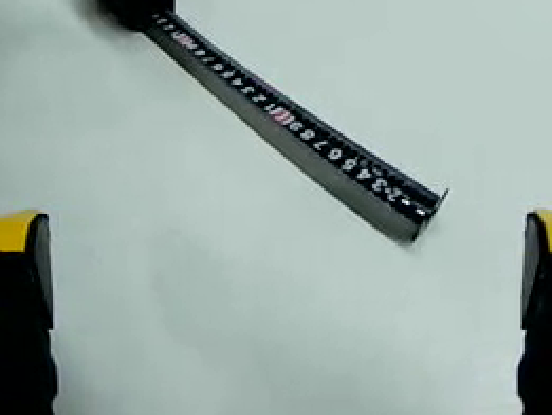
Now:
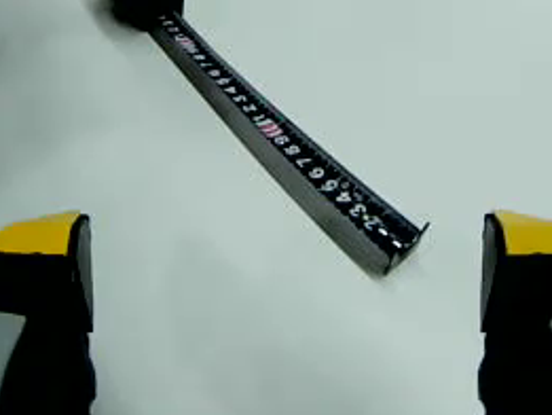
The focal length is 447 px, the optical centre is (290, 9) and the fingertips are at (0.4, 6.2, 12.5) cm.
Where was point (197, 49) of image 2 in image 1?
[196, 45]
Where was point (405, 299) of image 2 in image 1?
[431, 261]
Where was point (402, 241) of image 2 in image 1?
[425, 209]
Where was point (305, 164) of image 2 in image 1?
[322, 146]
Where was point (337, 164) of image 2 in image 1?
[353, 143]
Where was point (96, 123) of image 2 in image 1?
[99, 123]
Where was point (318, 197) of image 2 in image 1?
[340, 177]
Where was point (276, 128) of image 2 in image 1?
[288, 115]
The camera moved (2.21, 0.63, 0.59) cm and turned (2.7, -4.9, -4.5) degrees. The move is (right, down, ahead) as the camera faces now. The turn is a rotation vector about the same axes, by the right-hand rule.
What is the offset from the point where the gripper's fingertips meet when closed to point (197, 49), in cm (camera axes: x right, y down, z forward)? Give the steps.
Same point in image 1: (196, 45)
Lens distortion: small
Without the rotation = (196, 45) rotated by (-2.7, 4.9, 4.5) degrees = (232, 60)
Parallax in x = 232 − 197 = 35 px
Pixels from centre = 232 − 290 = -58 px
Depth = (focal length × move right − pixels from centre × move ahead) ÷ parallax = (447 × 2.21 − (-58) × 0.59) ÷ 35 = (987.87 − (-34.22)) ÷ 35 = 1022.09 ÷ 35 = 29.2 cm
Right of the camera = (x − centre x) × depth ÷ focal length = (197 − 290) × 29.2 ÷ 447 = -6.1 cm
Down from the camera = (y − centre y) × depth ÷ focal length = (49 − 9) × 29.2 ÷ 447 = 2.6 cm
From the fingertips = (right, down, depth) − fingertips = (-6.1, 2.6, 29.2) − (0.4, 6.2, 12.5) = (-6.5, -3.6, 16.7) cm
Between the fingers? no
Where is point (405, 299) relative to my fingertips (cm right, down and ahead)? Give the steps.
Same point in image 1: (431, 261)
Lens distortion: large, but it has little effect on this depth
Without the rotation = (431, 261) rotated by (-2.7, 4.9, 4.5) degrees = (457, 310)
Parallax in x = 457 − 405 = 52 px
Pixels from centre = 457 − 290 = 167 px
Depth = (focal length × move right − pixels from centre × move ahead) ÷ parallax = (447 × 2.21 − 167 × 0.59) ÷ 52 = (987.87 − 98.53) ÷ 52 = 889.34 ÷ 52 = 17.1 cm
Right of the camera ≈ 5.3 cm
Down from the camera ≈ 13.4 cm
From the fingertips = (right, down, depth) − fingertips = (5.3, 13.4, 17.1) − (0.4, 6.2, 12.5) = (4.9, 7.2, 4.6) cm
Between the fingers? no
